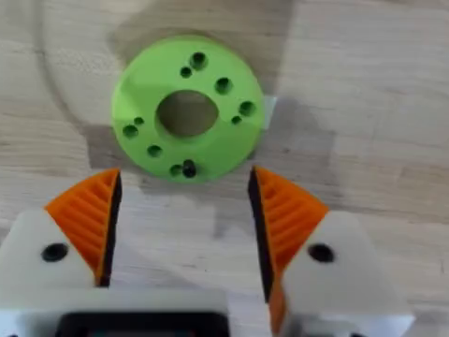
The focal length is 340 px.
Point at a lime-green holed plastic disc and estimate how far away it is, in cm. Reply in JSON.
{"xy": [186, 64], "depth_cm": 18.3}
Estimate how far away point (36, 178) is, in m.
0.248
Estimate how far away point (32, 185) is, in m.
0.251
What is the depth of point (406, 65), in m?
0.200
